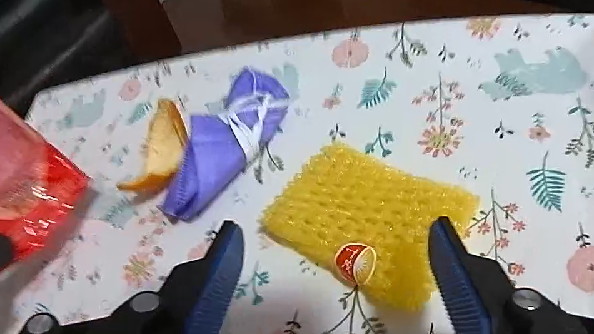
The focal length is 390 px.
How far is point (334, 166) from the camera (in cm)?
17.3
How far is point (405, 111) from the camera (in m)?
0.20
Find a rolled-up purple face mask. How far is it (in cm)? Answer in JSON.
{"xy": [225, 141], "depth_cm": 18.8}
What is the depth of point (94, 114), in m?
0.28
